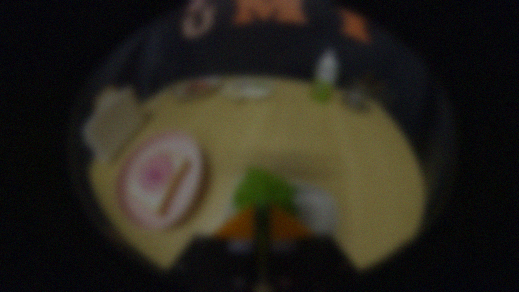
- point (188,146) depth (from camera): 0.213 meters
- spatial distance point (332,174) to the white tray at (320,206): 0.067 meters
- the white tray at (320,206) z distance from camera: 0.160 meters
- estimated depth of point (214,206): 0.165 meters
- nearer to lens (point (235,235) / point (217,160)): point (235,235)
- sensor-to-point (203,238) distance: 0.062 meters
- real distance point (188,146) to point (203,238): 0.195 meters
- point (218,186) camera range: 0.186 meters
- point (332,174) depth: 0.195 meters
